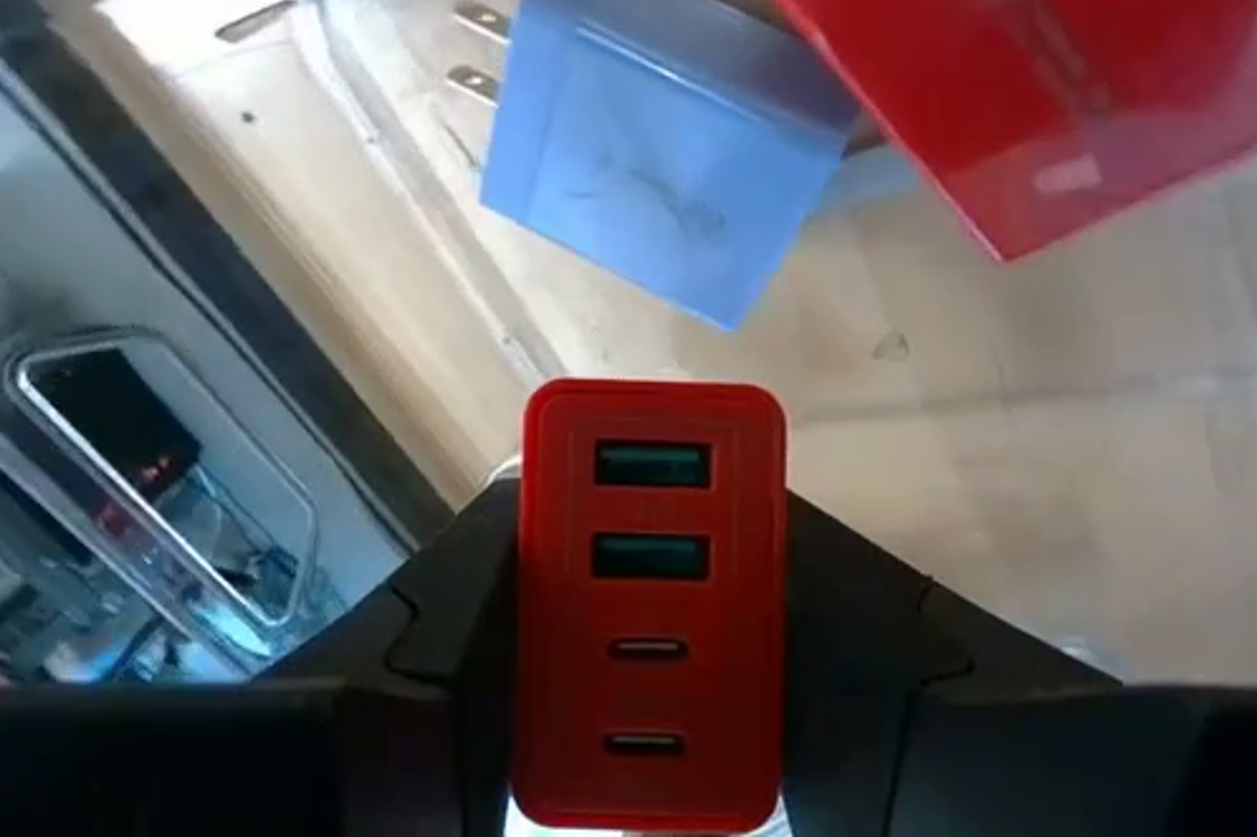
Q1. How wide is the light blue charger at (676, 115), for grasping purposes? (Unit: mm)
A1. Probably around 52 mm.

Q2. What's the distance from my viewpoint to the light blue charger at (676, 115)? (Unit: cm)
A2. Maybe 12.1 cm.

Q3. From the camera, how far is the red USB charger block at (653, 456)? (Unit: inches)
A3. I'd say 3.3 in.

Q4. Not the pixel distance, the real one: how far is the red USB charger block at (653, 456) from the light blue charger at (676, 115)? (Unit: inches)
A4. Roughly 2.4 in.

